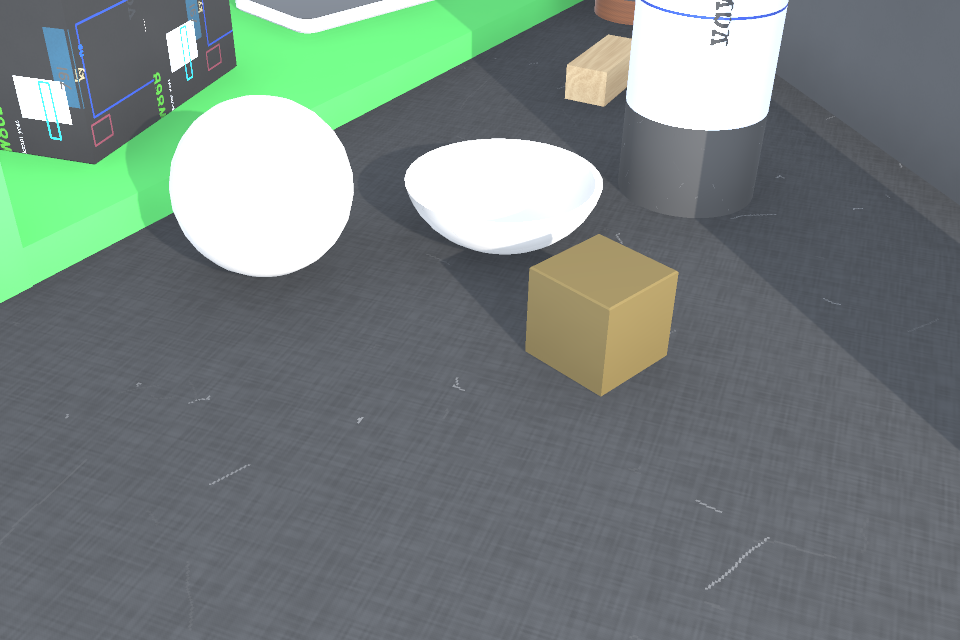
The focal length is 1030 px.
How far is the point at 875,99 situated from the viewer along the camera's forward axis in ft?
1.644

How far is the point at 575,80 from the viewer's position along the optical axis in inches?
21.32

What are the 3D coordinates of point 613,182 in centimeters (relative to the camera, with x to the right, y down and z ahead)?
(6.0, -6.2, 46.6)

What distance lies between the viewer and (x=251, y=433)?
1.037 ft

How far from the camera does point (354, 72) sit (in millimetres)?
532

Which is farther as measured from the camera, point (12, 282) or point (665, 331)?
point (12, 282)

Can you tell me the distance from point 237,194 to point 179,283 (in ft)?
0.188

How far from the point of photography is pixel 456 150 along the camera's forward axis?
43.8cm

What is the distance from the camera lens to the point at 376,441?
314mm

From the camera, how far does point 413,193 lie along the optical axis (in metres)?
0.400

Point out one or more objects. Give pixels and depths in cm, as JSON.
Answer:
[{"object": "ball", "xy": [261, 185], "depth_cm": 35.0}]

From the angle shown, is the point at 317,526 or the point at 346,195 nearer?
the point at 317,526

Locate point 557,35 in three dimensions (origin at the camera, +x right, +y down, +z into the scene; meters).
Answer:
(0.048, -0.176, 0.637)

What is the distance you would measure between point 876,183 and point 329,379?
0.277 m

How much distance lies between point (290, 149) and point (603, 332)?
0.125 metres

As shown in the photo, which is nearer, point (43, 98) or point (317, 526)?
point (317, 526)

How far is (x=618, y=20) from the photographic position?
2.159 ft

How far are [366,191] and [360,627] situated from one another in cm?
24.0
